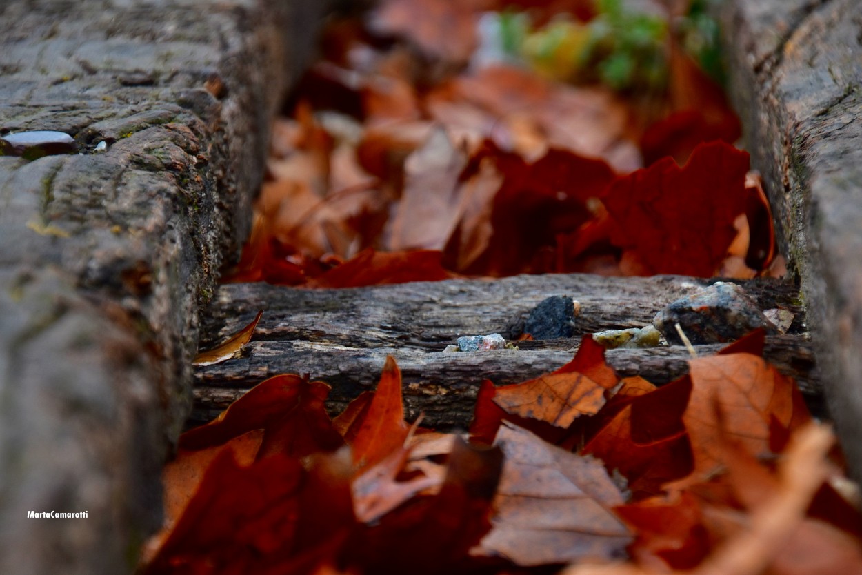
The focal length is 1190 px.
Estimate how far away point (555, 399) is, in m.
0.521
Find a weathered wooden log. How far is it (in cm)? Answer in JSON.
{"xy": [442, 317], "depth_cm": 60.2}
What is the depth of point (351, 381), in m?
0.547
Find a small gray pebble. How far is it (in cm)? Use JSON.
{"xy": [712, 316], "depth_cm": 55.4}
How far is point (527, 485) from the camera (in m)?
0.480
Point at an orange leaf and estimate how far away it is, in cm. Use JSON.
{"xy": [276, 417], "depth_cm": 53.4}
